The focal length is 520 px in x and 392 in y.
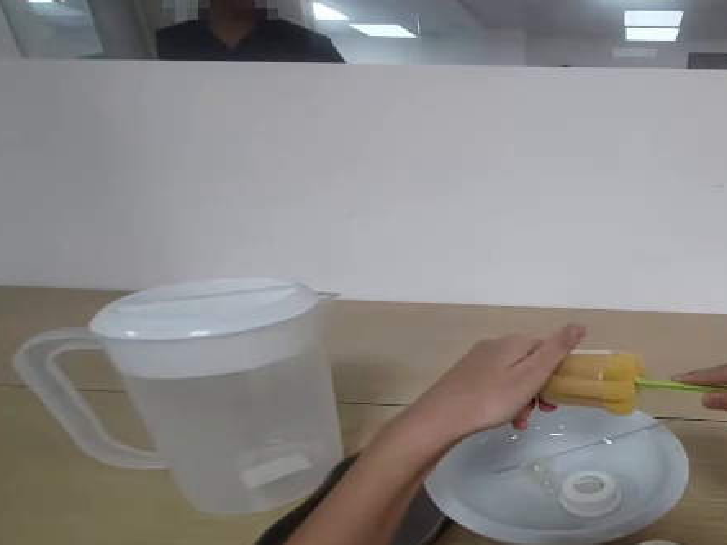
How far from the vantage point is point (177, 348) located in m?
0.43

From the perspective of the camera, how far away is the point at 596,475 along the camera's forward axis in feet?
1.22

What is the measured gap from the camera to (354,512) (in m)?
0.25

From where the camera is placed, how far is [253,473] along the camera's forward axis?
0.50 m

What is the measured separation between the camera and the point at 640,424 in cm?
38.4

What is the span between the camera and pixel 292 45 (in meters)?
1.68

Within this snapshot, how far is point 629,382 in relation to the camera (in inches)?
10.43

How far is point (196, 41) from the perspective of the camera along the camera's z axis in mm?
1721

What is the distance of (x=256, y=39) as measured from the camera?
1.65m
